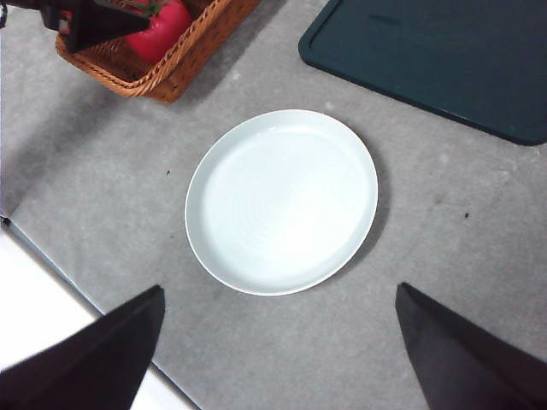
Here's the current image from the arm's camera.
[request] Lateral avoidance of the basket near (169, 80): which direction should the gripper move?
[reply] Right
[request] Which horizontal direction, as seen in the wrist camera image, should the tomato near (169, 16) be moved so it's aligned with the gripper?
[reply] Right
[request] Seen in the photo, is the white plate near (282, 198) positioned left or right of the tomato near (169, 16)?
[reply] Right
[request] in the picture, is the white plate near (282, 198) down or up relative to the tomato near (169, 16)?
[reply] Down
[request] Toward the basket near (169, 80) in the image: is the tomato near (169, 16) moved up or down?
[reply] Down
